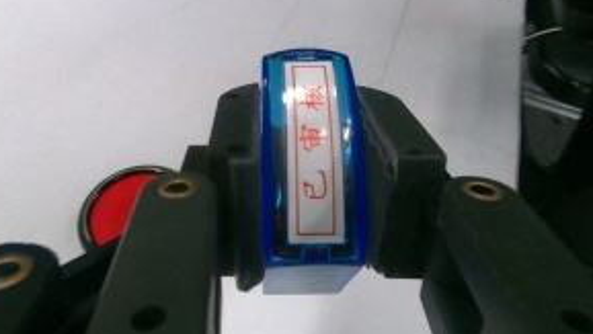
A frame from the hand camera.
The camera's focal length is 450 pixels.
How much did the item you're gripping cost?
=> I can't tell its price from the photo.
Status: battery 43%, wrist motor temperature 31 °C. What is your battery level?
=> 43%
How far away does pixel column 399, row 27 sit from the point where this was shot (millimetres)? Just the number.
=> 394
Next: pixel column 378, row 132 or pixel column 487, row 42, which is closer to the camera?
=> pixel column 378, row 132
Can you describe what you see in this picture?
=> A black gripper holds a blue self-inking stamp with a white label bearing red Chinese characters over a pale surface, with a round red object with a dark rim to the left and dark objects at the right edge.
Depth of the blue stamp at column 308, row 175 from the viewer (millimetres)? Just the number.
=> 99
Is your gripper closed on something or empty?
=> Closed on something
